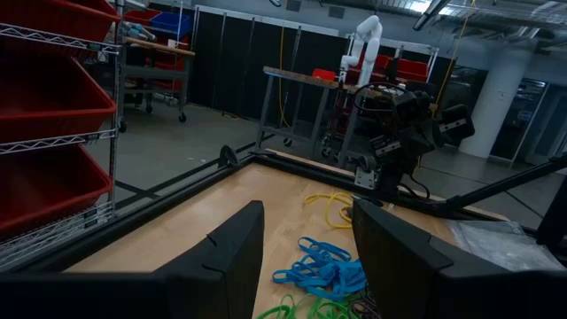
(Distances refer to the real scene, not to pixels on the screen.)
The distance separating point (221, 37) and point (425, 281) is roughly 5.04 metres.
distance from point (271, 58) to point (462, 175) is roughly 3.22 metres
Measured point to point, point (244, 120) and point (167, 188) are 2.86 metres apart.
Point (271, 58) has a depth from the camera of 4.35 metres.
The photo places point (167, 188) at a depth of 2.08 metres.
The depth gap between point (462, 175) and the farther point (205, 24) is 0.65 metres.
